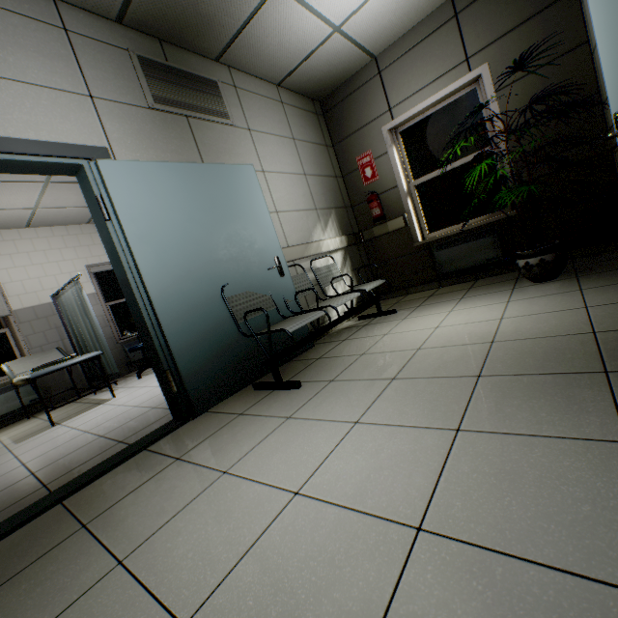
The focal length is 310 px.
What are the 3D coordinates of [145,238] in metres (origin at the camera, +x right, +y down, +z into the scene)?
(-1.24, -0.54, 2.35)

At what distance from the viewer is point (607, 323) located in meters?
1.76

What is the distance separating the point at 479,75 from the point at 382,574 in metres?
4.81

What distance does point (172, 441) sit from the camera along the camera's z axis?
7.11 feet

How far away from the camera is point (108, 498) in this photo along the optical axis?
1.68m

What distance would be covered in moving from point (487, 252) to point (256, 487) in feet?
12.9

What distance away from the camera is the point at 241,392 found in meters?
2.75

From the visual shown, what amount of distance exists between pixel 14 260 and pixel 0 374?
2036 millimetres

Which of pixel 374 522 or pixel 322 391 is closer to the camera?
pixel 374 522

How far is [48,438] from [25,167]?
2.90m

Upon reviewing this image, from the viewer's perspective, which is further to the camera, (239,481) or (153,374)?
(153,374)

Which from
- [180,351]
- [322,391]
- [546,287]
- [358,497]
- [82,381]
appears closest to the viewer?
[358,497]

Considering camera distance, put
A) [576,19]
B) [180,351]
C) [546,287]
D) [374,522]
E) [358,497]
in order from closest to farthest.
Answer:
[374,522] < [358,497] < [180,351] < [546,287] < [576,19]

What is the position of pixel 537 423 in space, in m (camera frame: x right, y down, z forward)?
(0.86, 0.43, 1.17)

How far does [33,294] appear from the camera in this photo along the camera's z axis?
18.8 ft

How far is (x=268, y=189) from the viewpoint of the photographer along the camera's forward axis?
3643 millimetres

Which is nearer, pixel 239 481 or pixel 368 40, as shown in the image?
pixel 239 481

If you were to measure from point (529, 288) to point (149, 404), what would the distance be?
4143mm

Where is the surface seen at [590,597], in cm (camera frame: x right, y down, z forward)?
(58, 59, 63)

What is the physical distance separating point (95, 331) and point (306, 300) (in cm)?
365

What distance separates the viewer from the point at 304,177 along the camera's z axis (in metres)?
4.22

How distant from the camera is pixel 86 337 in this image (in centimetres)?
525

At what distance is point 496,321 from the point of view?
2.40 metres
